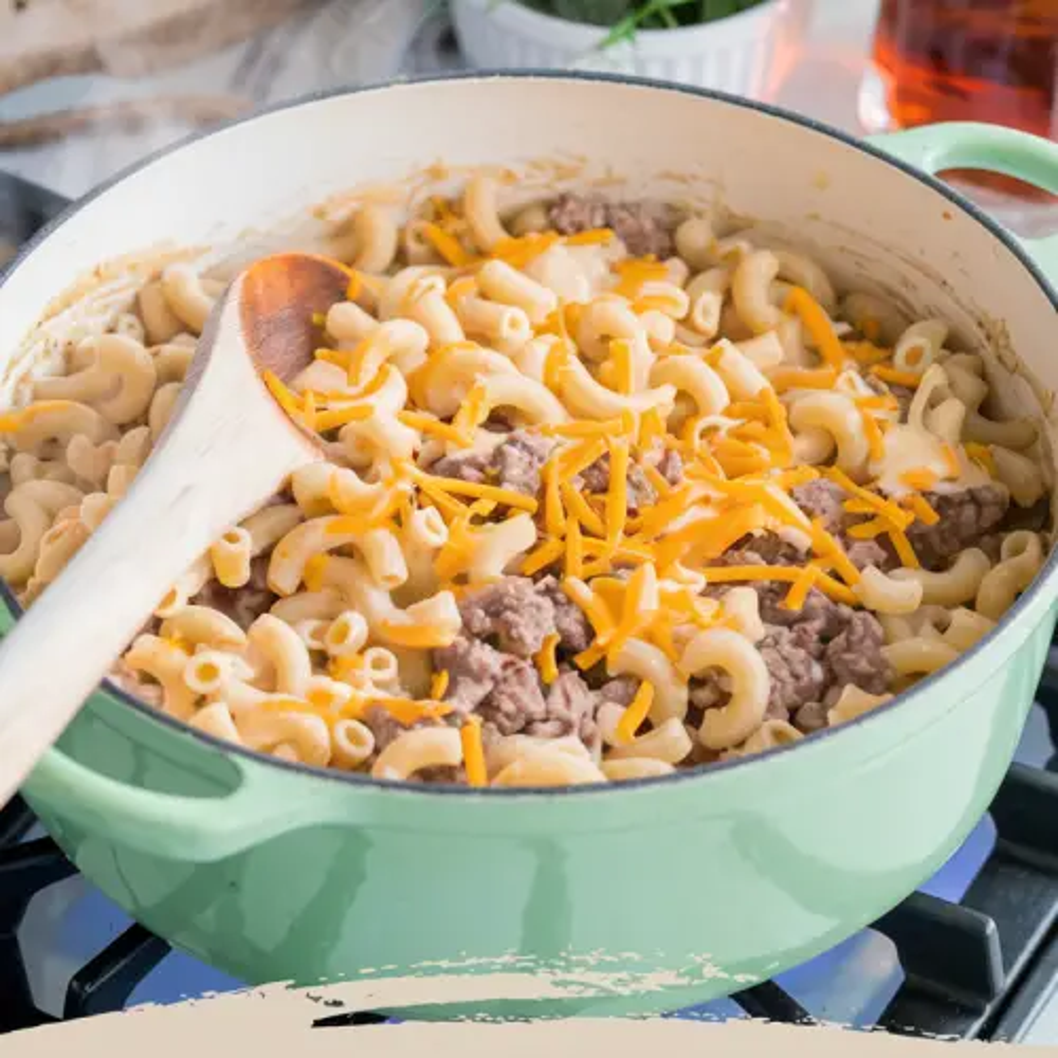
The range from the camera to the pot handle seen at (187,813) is 61.3 cm.
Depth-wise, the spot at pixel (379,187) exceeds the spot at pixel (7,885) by 12.2 cm.
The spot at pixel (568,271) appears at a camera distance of 85.0 cm.
